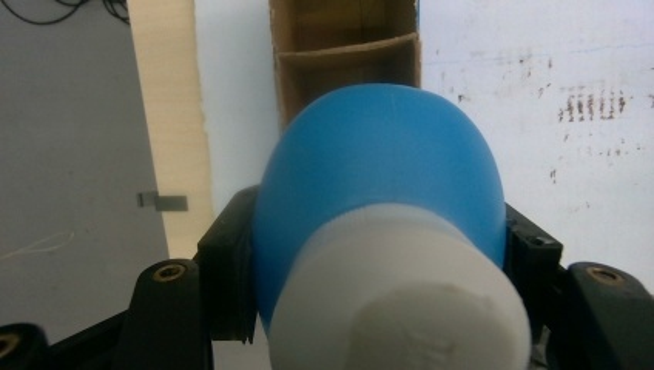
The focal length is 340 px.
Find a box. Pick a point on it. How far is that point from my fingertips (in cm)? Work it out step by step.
Where the fingertips would meet: pixel (357, 204), depth ≈ 11.2 cm
Box: pixel (366, 33), depth ≈ 36.9 cm
Forward = object depth - fingertip depth = 36.9 - 11.2 = 25.7 cm
Right of the fingertips ≈ 3.5 cm
Down from the fingertips ≈ -17.5 cm
Total distance = sqrt(forward^2 + right^2 + down^2) = sqrt(25.7^2 + 3.5^2 + (-17.5)^2) = 31.3 cm
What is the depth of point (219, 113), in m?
0.40
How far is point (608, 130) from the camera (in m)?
0.38
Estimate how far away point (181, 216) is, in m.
0.43
